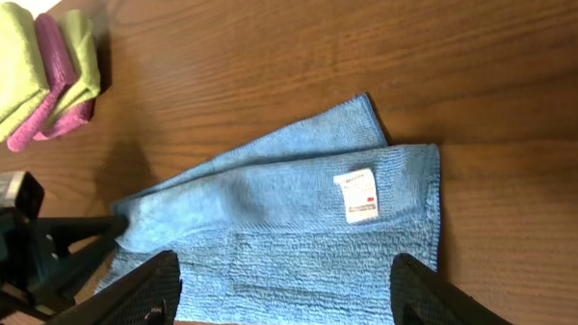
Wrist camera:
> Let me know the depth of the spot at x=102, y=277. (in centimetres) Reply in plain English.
34.2 cm, roughly.
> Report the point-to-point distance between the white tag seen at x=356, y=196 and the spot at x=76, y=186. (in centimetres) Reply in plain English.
They're about 38.6 cm apart.
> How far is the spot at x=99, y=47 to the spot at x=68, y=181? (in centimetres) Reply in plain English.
Around 19.4 cm, point to point.
